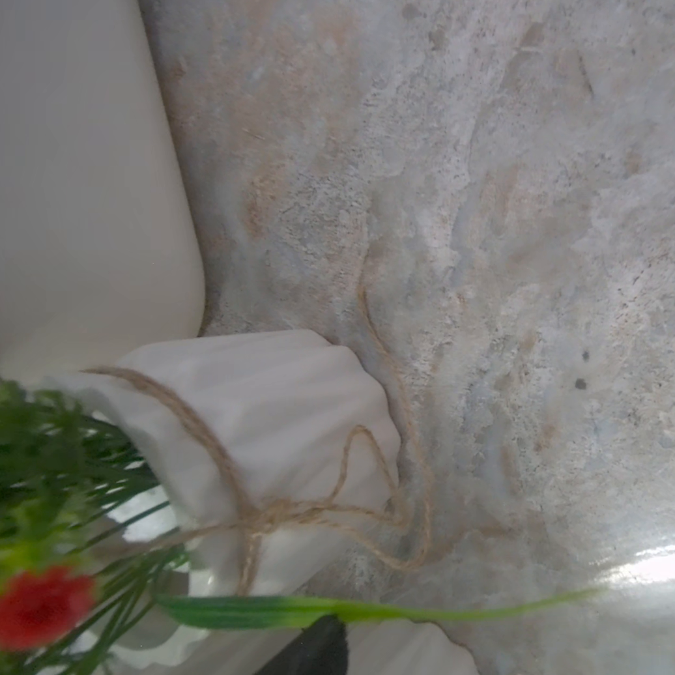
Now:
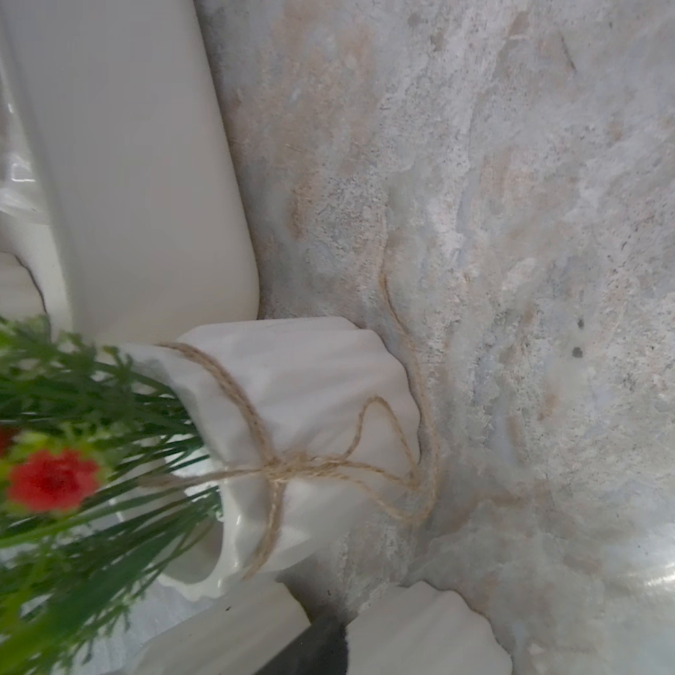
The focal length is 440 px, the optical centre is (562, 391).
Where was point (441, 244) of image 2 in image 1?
[432, 259]
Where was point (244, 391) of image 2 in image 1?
[211, 430]
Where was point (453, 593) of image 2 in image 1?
[431, 625]
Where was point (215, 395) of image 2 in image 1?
[180, 438]
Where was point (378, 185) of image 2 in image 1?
[359, 189]
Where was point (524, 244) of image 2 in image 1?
[528, 269]
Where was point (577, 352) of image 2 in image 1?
[580, 383]
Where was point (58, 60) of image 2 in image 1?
out of view
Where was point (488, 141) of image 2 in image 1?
[492, 156]
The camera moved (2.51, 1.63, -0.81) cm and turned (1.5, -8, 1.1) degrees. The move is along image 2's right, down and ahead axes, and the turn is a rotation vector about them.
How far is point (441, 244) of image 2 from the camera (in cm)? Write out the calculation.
Match in image 1: (432, 259)
Lens distortion: small, but non-square pixels can throw off triangulation
Estimated depth ~ 19.4 cm
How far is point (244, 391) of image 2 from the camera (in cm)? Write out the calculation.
Match in image 1: (211, 430)
Lens distortion: small
With the camera's turn undone = (211, 430) rotated by (-1.5, 8, -1.1) degrees = (302, 443)
Shift in x = 302 - 244 = 58 px
Pixels from centre = 302 - 562 = -260 px
Depth = (focal length * move right - pixels from centre * move ahead) / shift = (440 * 2.51 - (-260) * (-0.81)) / 58 = (1104.4 - 210.6) / 58 = 893.8 / 58 = 15.4 cm
